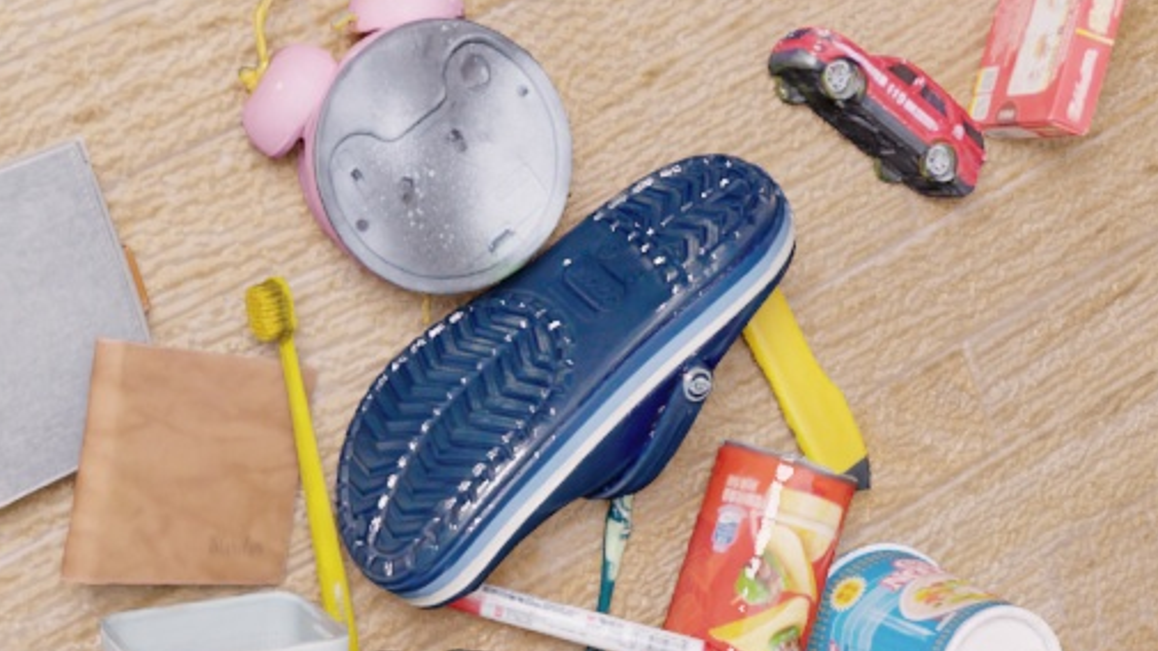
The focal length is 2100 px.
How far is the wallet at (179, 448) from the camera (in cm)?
88.5
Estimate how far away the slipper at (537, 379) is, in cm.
93.6
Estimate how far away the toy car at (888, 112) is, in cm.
100.9
